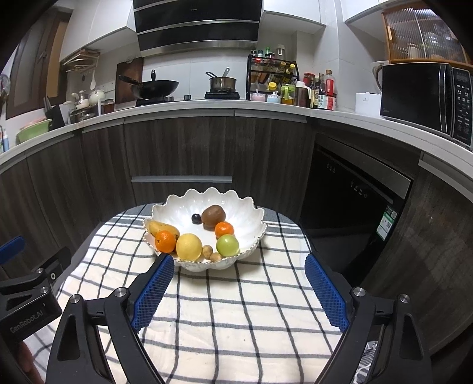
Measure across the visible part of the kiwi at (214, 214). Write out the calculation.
Physical size ~ 6.2 cm
Opposite edges: (203, 224), (222, 208)
Size in pixels = sqrt((222 - 203)**2 + (224 - 208)**2) = 25 px
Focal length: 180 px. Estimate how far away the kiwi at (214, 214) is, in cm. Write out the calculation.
Depth = focal length * physical size / size in pixels = 180 * 6.2 / 25 = 44.6 cm
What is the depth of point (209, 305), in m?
0.287
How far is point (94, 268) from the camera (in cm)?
30.9
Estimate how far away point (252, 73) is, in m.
1.006
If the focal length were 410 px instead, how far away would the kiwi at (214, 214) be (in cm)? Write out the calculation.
Depth = focal length * physical size / size in pixels = 410 * 6.2 / 25 = 101.7 cm
